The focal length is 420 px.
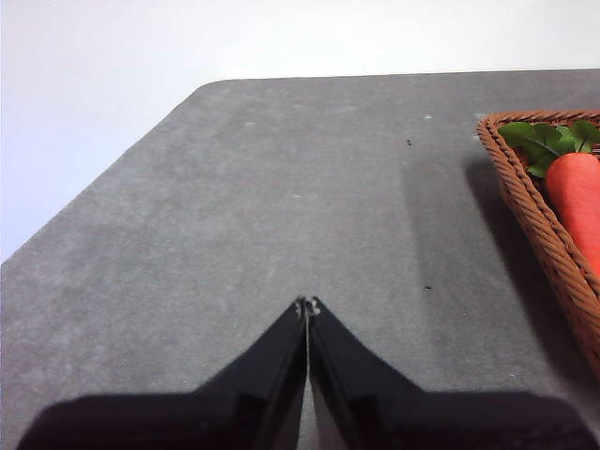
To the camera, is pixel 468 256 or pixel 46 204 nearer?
pixel 468 256

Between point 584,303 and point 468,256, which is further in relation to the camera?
point 468,256

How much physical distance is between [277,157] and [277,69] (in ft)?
1.042

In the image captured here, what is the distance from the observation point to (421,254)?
12.73 inches

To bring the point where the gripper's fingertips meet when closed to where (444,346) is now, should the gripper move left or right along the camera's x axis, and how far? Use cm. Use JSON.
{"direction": "right", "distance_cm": 8.1}

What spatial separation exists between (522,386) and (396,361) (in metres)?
0.066

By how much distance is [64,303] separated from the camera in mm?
302

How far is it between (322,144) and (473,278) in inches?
10.28

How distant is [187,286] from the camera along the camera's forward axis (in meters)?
0.309

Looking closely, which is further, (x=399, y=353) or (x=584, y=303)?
(x=399, y=353)

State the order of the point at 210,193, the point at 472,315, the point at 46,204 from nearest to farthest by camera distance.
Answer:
the point at 472,315
the point at 210,193
the point at 46,204

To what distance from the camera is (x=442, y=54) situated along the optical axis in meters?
0.688

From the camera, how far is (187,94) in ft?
2.515

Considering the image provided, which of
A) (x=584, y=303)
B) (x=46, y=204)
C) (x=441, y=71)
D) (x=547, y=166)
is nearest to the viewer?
(x=584, y=303)

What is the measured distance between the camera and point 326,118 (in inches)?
22.51

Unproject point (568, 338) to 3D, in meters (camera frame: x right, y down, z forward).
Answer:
(0.153, 0.067, 0.251)

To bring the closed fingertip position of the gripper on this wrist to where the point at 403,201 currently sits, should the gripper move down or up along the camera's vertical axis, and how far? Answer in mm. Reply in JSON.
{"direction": "up", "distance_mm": 49}

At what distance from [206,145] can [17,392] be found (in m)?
0.340

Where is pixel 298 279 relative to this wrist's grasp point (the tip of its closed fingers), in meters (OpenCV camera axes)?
(-0.006, 0.013, 0.175)

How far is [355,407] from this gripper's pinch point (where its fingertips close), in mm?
66

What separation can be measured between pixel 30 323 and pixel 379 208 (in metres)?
0.279

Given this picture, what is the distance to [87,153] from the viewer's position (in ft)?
2.763

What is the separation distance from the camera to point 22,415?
0.757 ft

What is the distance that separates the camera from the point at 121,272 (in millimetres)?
326

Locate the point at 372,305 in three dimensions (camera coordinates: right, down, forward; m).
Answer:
(0.043, 0.053, 0.282)

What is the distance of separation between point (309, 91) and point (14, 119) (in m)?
0.580

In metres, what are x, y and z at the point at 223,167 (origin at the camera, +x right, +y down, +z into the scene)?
(-0.092, -0.064, 0.466)
